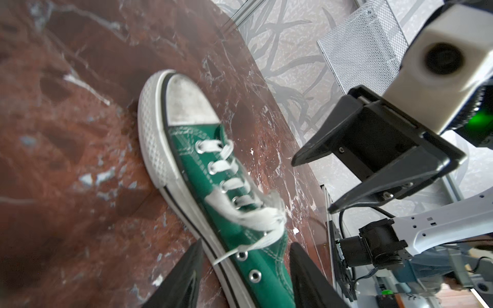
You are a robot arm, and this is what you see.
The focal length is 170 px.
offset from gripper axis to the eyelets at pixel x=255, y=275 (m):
right by 0.01, down by 0.04
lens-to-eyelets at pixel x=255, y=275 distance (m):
0.13
